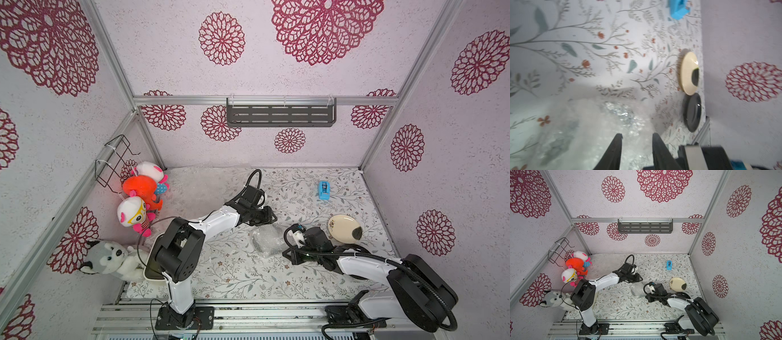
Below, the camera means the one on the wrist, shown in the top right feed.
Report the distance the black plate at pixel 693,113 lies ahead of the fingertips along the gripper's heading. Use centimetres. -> Approximately 25.7cm.
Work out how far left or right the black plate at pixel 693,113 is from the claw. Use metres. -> 0.233m right to line up with the black plate at pixel 693,113.
